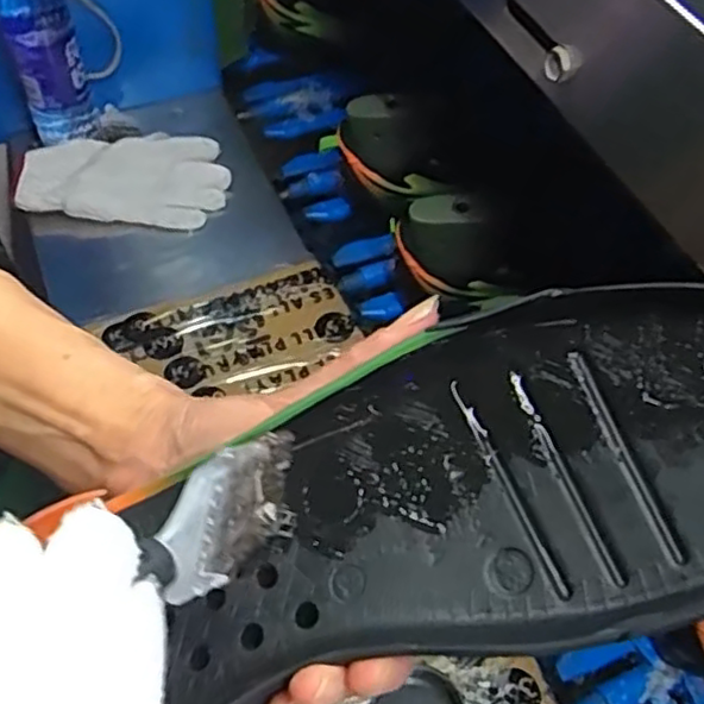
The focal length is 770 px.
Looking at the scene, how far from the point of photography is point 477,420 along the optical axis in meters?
0.242

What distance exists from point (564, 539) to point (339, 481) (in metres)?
0.071

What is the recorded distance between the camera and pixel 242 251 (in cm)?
73.2

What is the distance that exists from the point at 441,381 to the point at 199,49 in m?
0.712

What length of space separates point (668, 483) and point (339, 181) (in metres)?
0.650

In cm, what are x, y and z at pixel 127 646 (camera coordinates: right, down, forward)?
(-5.4, 7.1, 18.3)

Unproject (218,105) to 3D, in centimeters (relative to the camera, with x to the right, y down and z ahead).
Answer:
(-15.0, -27.6, 86.3)

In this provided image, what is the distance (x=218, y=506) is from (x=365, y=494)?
0.046m

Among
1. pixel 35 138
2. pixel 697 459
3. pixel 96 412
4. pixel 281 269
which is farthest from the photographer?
pixel 35 138

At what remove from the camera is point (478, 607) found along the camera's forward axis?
0.712 ft

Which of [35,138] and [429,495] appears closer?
[429,495]

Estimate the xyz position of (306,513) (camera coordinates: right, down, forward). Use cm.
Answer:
(-1.5, 5.2, 24.3)

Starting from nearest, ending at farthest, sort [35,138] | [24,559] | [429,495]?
[24,559], [429,495], [35,138]

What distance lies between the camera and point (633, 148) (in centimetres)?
33.6

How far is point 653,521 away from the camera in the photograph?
212 mm

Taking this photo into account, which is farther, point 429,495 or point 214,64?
point 214,64

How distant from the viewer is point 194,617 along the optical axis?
0.238 metres

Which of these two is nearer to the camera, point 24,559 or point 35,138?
point 24,559

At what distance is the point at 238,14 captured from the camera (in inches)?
33.26

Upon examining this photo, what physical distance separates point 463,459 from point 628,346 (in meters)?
0.060

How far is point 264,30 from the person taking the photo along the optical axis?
932 millimetres

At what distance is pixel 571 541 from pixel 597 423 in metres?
0.036

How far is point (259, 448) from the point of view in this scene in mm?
240
